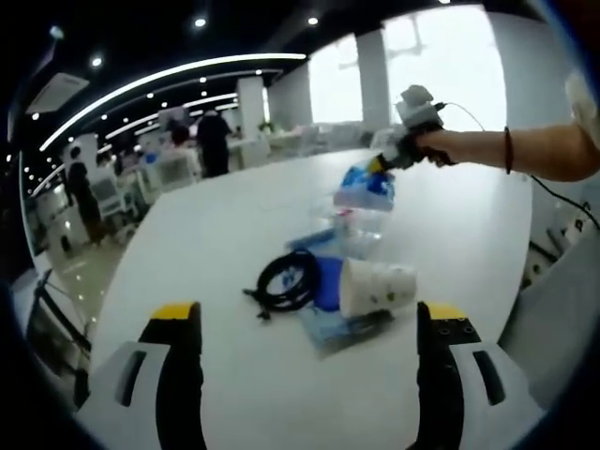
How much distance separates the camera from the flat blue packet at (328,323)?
0.218 metres, roughly.
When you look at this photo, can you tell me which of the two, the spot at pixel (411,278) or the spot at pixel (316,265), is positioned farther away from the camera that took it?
Looks like the spot at pixel (316,265).
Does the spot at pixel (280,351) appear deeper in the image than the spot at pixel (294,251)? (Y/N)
N.
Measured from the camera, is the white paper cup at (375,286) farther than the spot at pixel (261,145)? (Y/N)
N.
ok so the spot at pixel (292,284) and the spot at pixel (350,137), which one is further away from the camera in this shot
The spot at pixel (350,137) is deeper.
